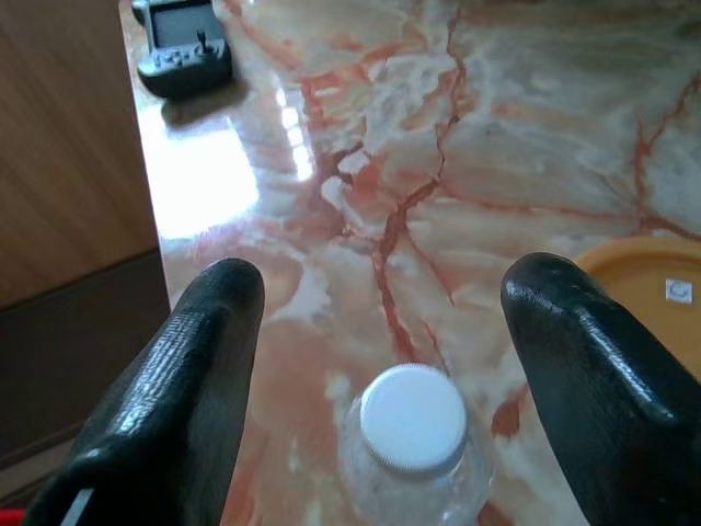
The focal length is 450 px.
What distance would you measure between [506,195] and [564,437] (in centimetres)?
29.3

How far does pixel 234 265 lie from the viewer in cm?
10.0

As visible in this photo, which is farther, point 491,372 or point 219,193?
point 219,193

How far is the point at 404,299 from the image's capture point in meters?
0.303

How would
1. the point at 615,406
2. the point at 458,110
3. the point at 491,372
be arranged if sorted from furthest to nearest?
the point at 458,110 > the point at 491,372 > the point at 615,406

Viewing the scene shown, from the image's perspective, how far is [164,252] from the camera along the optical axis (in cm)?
35.1

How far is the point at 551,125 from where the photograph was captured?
391 millimetres

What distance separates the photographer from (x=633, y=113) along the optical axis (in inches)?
15.34

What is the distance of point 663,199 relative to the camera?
0.329 metres

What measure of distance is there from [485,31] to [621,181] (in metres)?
0.255

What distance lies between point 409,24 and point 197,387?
554 millimetres

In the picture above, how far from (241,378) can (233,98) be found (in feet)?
1.452

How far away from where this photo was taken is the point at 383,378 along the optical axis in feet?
0.414

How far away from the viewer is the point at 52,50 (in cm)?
86.3

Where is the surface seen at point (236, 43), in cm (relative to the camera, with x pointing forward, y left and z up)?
(53.8, 14.8, 26.8)

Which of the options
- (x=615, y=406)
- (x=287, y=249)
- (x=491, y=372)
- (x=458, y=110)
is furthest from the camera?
(x=458, y=110)

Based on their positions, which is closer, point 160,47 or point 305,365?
point 305,365

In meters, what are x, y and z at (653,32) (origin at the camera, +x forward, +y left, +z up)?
(0.462, -0.311, 0.241)

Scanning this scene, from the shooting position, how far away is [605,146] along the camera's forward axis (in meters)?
0.369

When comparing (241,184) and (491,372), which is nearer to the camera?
(491,372)

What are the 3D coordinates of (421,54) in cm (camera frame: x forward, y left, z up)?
(48.0, -7.0, 22.6)

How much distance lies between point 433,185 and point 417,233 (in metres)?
0.052
